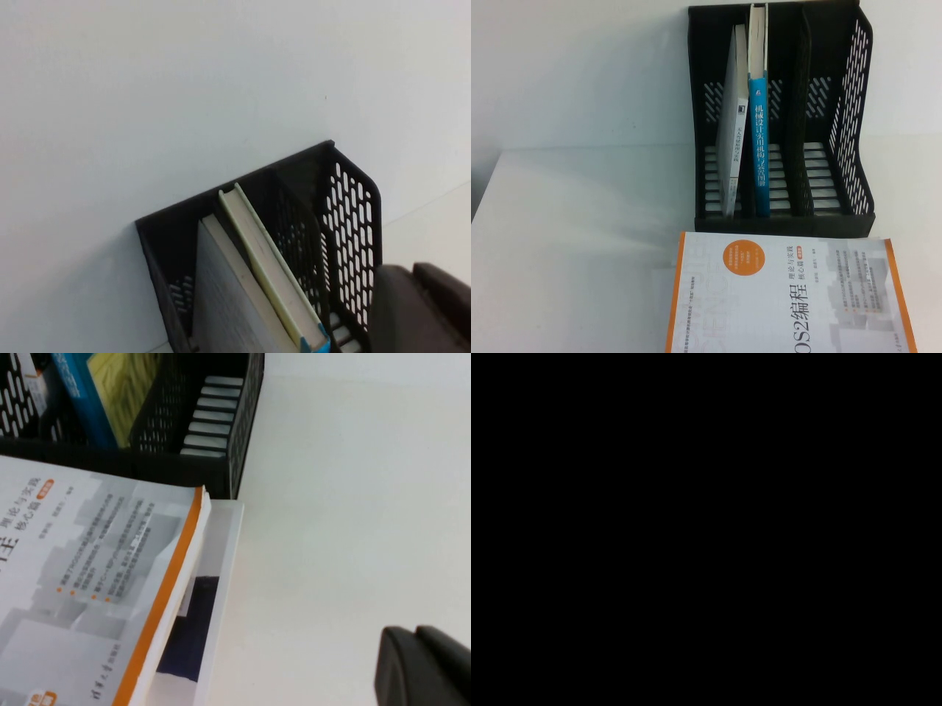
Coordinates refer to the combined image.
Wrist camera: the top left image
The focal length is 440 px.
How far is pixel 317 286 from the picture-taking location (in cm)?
49.1

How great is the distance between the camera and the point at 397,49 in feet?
1.533

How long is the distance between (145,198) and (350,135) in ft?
0.837

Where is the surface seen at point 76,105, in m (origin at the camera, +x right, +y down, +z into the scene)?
(-0.115, -0.057, 0.329)

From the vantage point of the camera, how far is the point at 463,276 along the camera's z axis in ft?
2.474

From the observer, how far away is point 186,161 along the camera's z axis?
1.374 feet

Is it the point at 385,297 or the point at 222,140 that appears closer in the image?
the point at 385,297

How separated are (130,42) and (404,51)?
0.300 m

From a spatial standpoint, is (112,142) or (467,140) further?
(467,140)

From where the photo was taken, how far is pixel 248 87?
1.309 feet

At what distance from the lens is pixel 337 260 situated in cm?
62.2

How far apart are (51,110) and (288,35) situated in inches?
7.99

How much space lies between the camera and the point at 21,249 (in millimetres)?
389

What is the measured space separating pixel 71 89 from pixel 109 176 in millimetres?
89

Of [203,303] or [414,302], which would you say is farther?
[203,303]

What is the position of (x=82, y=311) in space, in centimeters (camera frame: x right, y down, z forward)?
(-16.5, 14.2, 49.0)

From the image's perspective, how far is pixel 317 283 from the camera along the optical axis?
0.488 m
